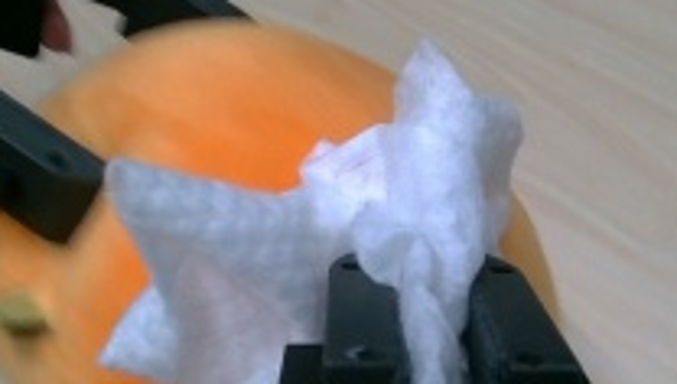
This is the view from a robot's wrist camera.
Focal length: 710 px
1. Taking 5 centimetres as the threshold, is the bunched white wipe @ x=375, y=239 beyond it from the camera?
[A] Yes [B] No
A
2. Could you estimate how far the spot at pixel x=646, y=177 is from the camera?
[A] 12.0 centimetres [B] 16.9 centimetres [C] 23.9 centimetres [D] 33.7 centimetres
C
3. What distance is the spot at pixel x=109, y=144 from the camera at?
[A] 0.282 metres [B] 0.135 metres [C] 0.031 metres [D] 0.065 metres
B
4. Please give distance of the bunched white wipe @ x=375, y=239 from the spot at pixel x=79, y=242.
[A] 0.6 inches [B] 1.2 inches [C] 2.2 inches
C
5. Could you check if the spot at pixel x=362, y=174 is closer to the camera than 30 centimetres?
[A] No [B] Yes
B
